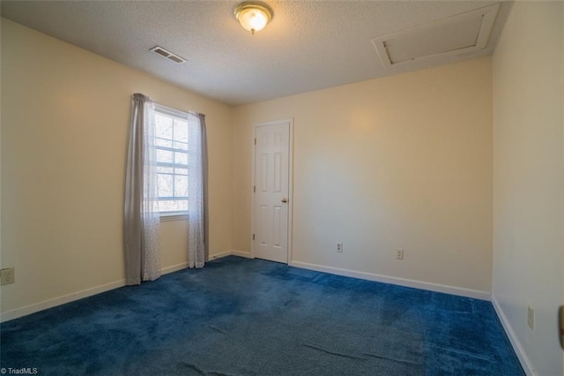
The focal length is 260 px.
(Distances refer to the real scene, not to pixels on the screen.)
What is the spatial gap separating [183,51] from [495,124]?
127 inches

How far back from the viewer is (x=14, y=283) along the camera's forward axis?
226 centimetres

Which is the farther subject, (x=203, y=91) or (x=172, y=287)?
(x=203, y=91)

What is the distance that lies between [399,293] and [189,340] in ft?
7.24

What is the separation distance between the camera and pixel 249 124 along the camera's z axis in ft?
14.6

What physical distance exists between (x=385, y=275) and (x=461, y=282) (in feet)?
2.56

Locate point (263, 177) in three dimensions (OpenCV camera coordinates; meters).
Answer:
(-0.31, -0.17, 4.29)

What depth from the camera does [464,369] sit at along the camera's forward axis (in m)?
1.67

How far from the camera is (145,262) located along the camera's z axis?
3189mm

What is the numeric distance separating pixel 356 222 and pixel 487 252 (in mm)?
1382

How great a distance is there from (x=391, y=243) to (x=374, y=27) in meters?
2.33

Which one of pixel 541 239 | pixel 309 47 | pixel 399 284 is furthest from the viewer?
pixel 399 284

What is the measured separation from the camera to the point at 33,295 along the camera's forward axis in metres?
2.37

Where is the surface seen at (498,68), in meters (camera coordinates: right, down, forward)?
(2.06, -1.14, 2.51)

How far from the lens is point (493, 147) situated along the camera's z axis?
2699 mm

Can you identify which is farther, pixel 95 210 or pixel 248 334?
pixel 95 210

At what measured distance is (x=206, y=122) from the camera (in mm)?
4172

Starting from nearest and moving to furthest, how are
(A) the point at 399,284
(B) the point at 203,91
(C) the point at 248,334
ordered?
(C) the point at 248,334
(A) the point at 399,284
(B) the point at 203,91

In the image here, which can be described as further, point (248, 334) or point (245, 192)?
point (245, 192)

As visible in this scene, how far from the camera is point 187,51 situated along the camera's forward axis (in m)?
2.72

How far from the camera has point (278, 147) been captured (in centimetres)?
414

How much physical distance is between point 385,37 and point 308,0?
89cm

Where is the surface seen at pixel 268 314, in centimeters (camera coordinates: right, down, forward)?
(-12, 114, 238)
